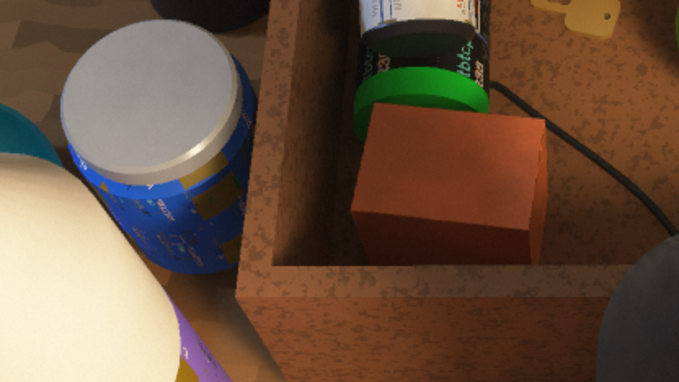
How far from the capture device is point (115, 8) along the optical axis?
0.732 meters

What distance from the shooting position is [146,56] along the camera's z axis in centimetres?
57.6

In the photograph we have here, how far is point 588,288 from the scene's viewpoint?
1.582 ft

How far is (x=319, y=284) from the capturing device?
1.646ft

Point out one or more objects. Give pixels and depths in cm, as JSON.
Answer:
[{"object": "jar", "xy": [165, 141], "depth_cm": 55.4}, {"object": "block", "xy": [451, 188], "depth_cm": 55.3}]

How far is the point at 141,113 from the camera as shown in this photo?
0.562 meters

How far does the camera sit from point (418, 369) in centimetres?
57.2

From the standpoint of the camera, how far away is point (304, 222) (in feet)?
1.881
